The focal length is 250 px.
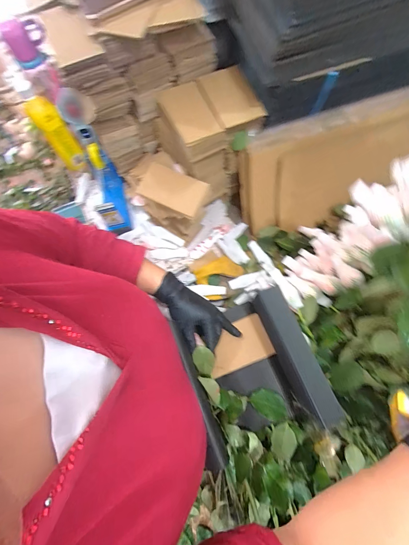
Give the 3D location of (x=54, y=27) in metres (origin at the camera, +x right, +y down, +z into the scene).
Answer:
(-0.278, -0.453, 0.457)

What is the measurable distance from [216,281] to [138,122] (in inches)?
15.90

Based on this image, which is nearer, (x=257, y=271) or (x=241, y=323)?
(x=241, y=323)

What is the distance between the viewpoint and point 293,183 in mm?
567

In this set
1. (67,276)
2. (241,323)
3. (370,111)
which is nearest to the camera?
(67,276)

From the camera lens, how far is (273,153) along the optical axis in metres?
0.512

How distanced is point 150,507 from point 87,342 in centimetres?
14.0

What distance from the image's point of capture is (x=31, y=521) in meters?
0.144

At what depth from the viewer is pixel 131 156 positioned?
62.3cm

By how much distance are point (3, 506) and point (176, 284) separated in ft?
0.993

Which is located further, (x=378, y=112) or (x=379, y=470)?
(x=378, y=112)

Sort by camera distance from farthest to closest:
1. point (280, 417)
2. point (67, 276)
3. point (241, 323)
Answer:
point (241, 323), point (280, 417), point (67, 276)

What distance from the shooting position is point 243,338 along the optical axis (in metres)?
0.471

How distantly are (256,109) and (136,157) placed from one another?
316 mm

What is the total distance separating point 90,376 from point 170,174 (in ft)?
1.453

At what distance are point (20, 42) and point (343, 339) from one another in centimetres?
85.9

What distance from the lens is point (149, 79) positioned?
0.492m

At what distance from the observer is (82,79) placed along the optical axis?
1.472 feet

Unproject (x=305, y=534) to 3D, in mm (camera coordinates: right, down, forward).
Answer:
(106, 275, 259)

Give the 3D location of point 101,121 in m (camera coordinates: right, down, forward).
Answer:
(-0.222, -0.323, 0.530)

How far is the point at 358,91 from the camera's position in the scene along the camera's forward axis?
504 millimetres

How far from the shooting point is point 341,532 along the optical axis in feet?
0.814

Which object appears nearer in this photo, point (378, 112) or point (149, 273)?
point (149, 273)
